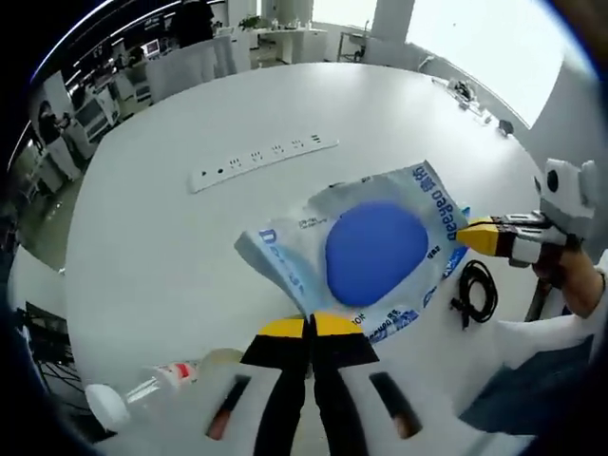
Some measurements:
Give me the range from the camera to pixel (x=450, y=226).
Estimated at 16.9 centimeters.
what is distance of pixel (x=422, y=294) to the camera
Maybe 14.7 centimeters.
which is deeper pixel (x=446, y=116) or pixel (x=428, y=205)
The more distant is pixel (x=446, y=116).
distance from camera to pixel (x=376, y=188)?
The depth is 17.7 centimeters.
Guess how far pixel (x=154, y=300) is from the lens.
21.0 centimeters.
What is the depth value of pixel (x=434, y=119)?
Pixel (x=434, y=119) sits about 52.1 centimeters away.
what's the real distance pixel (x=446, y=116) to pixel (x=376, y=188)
I get 73.5 centimeters.
